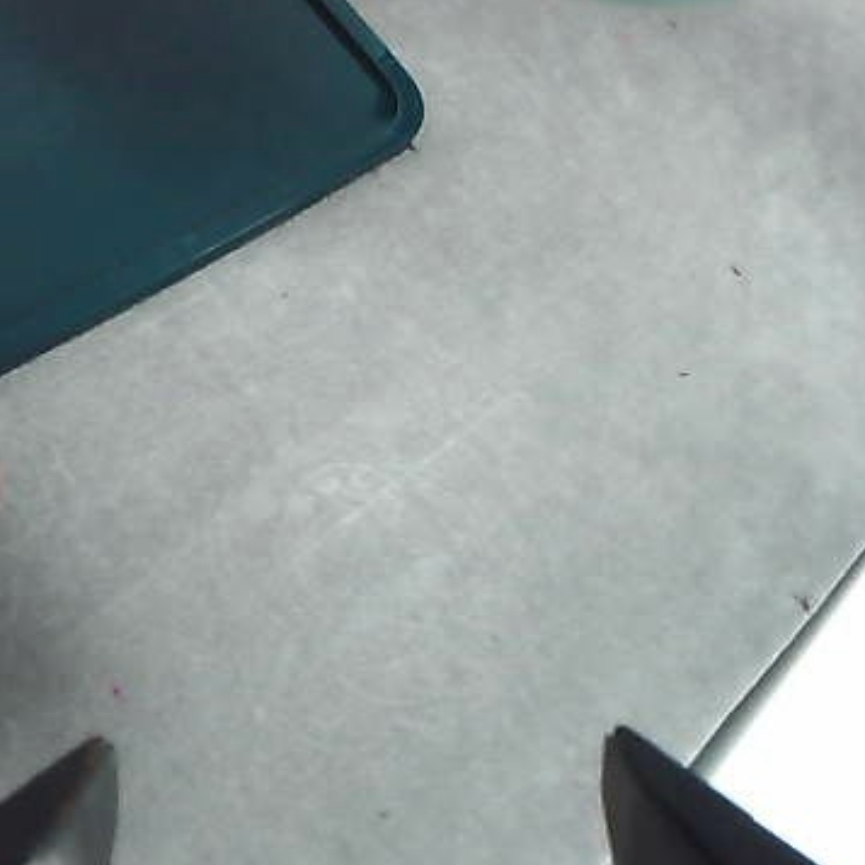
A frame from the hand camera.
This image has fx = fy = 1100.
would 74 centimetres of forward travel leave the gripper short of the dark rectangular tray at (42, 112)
no
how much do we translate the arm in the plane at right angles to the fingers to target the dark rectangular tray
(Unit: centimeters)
Jog 11.7 centimetres to the left and 6.3 centimetres up.
